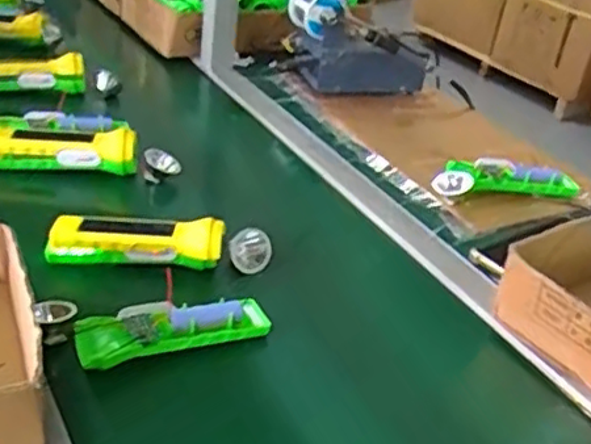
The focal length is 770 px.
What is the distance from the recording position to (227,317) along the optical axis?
2.250 ft

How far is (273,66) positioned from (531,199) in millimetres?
481

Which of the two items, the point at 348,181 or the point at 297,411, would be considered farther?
the point at 348,181

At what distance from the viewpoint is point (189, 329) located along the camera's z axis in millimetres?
663

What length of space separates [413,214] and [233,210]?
40.5cm

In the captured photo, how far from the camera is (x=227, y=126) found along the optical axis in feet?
4.198

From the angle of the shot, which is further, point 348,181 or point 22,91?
point 22,91

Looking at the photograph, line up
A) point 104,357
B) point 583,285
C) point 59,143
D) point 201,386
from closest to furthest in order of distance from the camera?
point 104,357, point 201,386, point 583,285, point 59,143

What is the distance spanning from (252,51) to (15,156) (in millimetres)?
561

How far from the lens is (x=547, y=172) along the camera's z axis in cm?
97.8

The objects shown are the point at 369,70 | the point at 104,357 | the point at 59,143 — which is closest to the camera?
the point at 104,357

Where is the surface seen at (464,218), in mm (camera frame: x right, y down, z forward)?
(200, -4, 919)

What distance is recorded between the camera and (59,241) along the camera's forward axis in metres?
0.751

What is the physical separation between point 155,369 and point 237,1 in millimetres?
741

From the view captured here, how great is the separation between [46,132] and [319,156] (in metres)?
0.341

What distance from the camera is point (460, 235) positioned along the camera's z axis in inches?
34.94

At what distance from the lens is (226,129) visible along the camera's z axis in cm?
127.8

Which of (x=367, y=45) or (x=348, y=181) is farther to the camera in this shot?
(x=367, y=45)

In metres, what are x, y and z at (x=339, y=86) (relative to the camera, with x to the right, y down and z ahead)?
(0.068, -0.212, 1.211)

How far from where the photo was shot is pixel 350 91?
1222mm

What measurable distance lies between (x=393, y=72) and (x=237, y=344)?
628 millimetres

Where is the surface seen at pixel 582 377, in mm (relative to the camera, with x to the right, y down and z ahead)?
(247, 134, 667)

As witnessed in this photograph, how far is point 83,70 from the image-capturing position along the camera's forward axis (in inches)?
44.52
